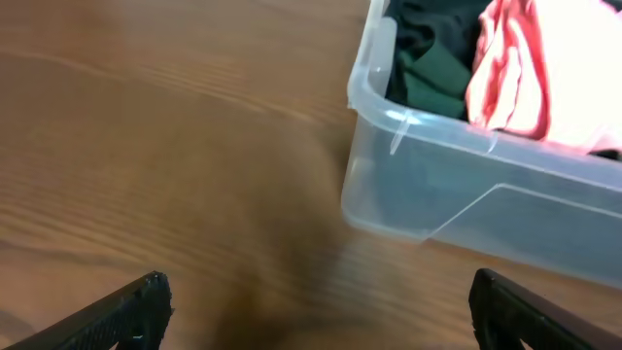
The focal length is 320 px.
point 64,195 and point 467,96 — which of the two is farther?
point 64,195

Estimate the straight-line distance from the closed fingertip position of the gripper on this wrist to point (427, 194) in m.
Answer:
0.140

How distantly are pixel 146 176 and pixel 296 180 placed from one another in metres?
0.130

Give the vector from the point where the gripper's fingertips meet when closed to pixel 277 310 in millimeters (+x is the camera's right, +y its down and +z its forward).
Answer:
(-24, 60, 124)

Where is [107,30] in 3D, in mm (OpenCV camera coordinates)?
(-255, -180, 388)

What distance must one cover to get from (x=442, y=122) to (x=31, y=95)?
0.377m

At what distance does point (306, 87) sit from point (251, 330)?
10.39 inches

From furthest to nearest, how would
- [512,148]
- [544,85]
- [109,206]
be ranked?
[109,206] > [544,85] > [512,148]

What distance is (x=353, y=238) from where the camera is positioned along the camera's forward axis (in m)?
0.260

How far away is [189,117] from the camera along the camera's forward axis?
0.318 metres

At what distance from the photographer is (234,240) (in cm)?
24.6

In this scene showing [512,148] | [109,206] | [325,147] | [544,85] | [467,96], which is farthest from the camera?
[325,147]

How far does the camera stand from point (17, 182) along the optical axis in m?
0.251

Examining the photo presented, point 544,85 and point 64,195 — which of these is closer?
point 544,85

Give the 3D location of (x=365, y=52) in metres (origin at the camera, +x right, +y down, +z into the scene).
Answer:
(0.031, -0.071, 0.182)

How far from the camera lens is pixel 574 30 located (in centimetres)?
19.6

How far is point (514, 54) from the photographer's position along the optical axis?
0.669ft

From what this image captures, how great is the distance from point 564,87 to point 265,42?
0.335m

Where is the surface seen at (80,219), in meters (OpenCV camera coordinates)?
(-0.178, 0.033, 0.239)

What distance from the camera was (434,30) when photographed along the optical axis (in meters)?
0.260

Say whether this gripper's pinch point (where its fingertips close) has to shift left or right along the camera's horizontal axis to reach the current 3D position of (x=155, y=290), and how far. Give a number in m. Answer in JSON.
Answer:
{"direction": "left", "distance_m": 0.045}

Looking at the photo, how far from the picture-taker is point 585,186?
0.535 feet

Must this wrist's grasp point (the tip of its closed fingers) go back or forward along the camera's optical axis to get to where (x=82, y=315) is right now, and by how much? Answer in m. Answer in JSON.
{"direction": "back", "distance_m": 0.028}

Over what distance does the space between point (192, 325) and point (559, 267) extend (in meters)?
0.289

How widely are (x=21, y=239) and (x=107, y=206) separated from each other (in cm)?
5.6

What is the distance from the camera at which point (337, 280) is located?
0.237 metres

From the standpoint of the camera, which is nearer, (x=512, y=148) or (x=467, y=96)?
(x=512, y=148)
